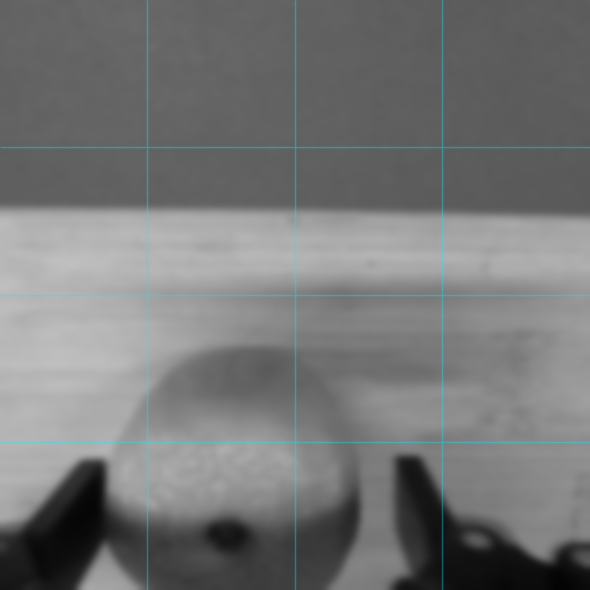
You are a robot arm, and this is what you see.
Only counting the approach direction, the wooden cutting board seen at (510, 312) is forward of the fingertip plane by 0.5 inches.
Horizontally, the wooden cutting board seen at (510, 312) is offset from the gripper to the right.
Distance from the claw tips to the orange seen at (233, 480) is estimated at 2.0 inches.
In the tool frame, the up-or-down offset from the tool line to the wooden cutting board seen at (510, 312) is 2.1 inches up.
